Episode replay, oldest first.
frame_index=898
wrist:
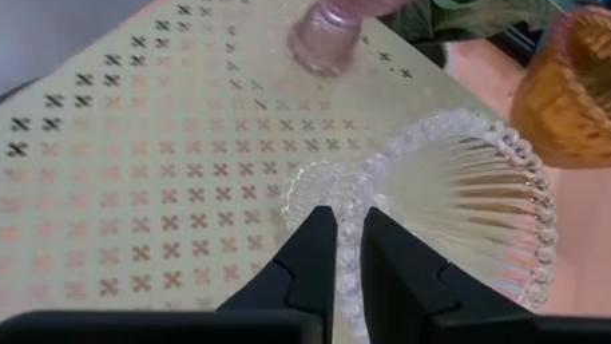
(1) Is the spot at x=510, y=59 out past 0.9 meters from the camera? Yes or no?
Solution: no
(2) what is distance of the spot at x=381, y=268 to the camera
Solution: 0.079 meters
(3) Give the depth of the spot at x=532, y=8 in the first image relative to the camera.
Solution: 0.207 meters
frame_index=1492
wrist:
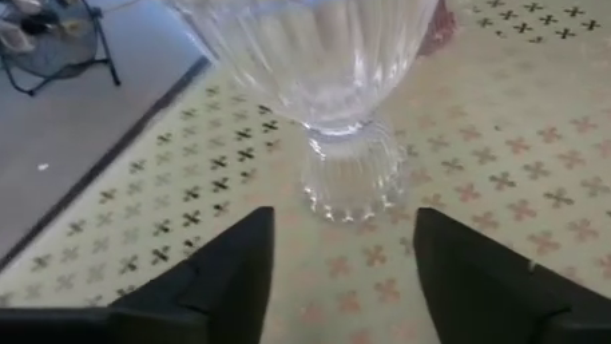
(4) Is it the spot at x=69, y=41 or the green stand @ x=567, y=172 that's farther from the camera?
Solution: the spot at x=69, y=41
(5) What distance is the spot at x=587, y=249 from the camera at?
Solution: 0.116 meters
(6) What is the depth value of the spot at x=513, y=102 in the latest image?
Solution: 0.153 meters
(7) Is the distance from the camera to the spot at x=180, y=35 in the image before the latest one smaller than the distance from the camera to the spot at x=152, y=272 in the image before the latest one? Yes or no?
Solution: no
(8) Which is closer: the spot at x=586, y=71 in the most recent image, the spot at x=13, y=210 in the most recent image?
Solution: the spot at x=586, y=71 in the most recent image
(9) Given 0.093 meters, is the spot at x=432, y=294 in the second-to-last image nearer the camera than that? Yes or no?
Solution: yes
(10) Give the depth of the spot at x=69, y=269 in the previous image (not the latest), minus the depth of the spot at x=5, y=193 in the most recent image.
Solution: -1.461 meters
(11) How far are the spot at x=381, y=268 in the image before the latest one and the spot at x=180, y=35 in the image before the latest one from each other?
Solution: 0.175 meters
